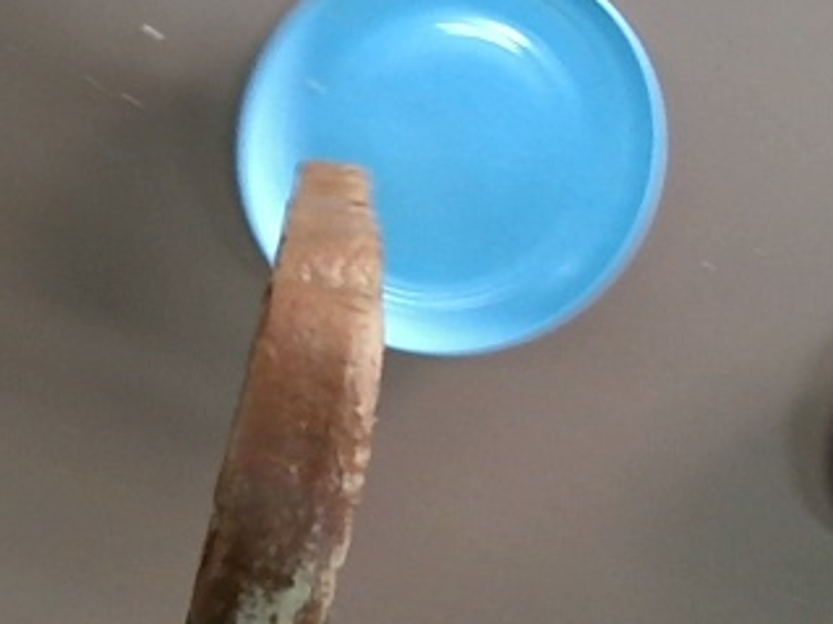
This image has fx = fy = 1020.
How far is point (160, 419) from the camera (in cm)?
54.6
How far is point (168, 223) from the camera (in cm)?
50.6
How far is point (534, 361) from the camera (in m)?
0.540
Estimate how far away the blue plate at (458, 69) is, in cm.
48.6
